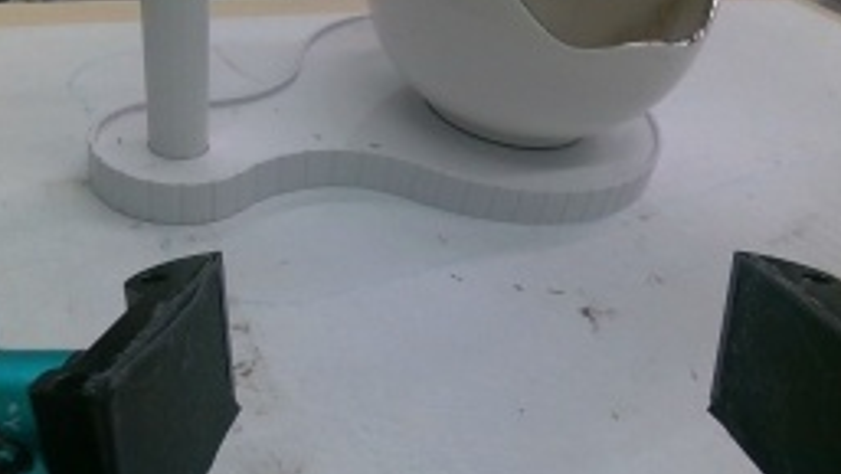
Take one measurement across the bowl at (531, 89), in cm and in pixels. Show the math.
Physical size ~ 12.0 cm
Opposite edges: (371, 6), (689, 66)
Size in the image = sqrt((689 - 371)**2 + (66 - 6)**2) = 324 px
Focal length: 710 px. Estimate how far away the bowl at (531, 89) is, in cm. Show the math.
Distance from the camera = focal length * physical size / size in the image = 710 * 12.0 / 324 = 26.3 cm
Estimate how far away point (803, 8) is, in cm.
61.1
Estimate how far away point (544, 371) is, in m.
0.22
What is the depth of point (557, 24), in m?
0.29
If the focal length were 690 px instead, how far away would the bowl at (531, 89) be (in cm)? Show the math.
Distance from the camera = focal length * physical size / size in the image = 690 * 12.0 / 324 = 25.6 cm
